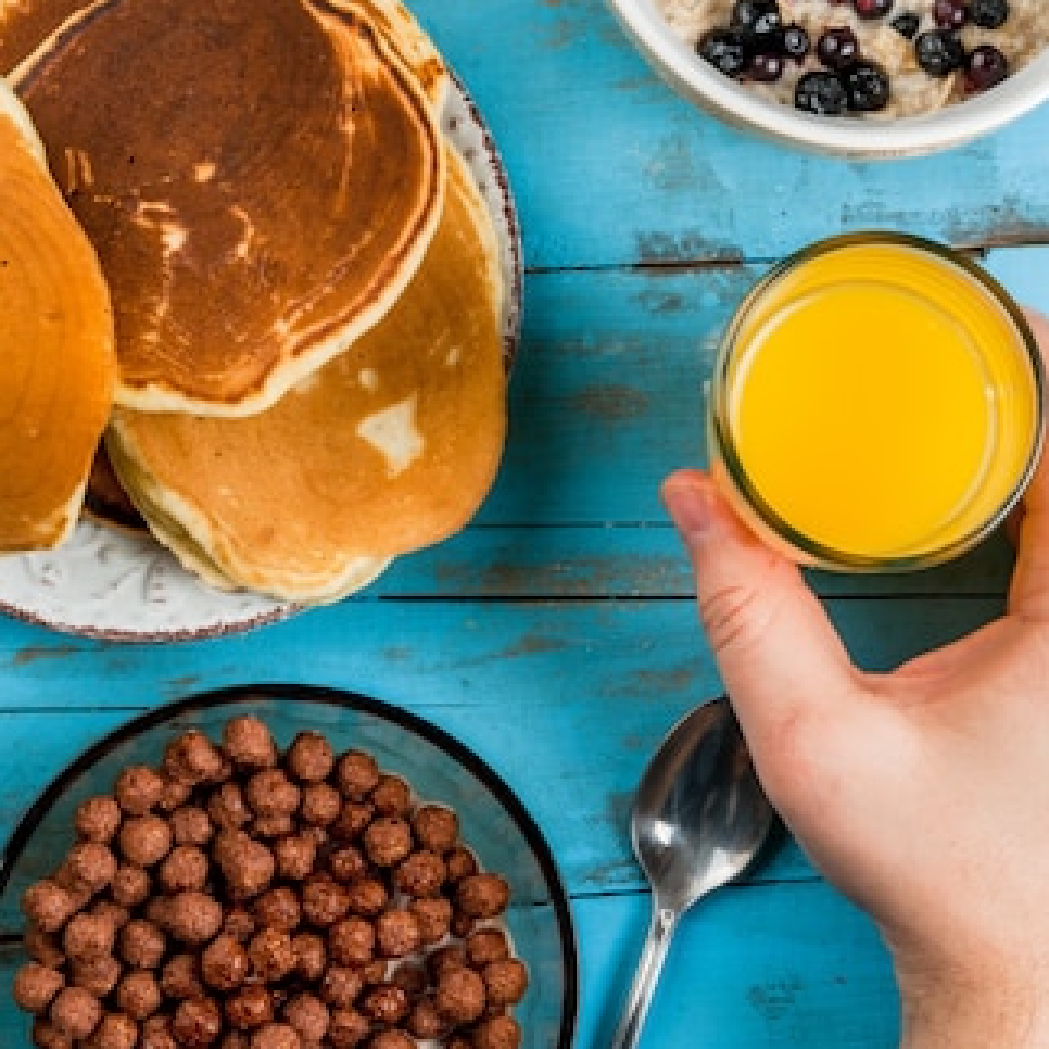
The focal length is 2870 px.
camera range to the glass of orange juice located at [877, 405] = 59.6 centimetres
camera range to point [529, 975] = 67.1 centimetres
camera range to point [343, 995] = 65.3 centimetres
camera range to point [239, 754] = 65.9 centimetres
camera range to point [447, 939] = 67.0 centimetres
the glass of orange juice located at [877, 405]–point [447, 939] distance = 16.4 centimetres
